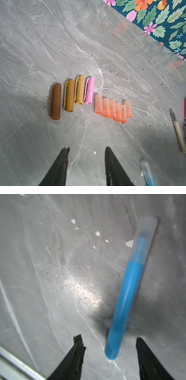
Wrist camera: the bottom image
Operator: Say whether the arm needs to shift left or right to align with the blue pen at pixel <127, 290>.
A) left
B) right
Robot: B
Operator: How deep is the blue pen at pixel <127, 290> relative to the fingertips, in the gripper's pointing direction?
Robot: 2 cm
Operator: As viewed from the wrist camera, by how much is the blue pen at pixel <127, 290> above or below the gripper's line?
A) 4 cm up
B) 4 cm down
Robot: A
